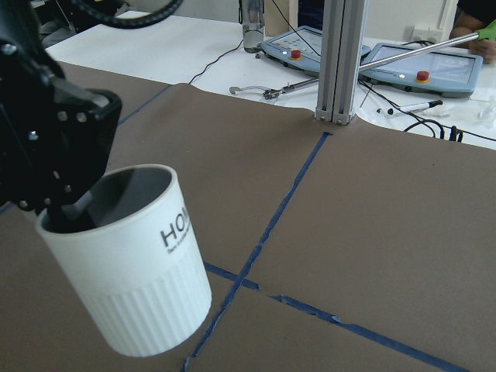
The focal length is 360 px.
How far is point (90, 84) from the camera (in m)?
0.880
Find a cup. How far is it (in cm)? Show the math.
Position in the image: (133, 267)
Endpoints: (79, 296), (192, 228)
Size in the image = sqrt((192 - 79)^2 + (296 - 228)^2) = 132 px
Actual size: about 8.1 cm
Distance = focal length * actual size / size in the image = 360 * 8.1 / 132 = 22.1 cm
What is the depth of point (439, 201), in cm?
52.1
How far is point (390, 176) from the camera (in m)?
0.567
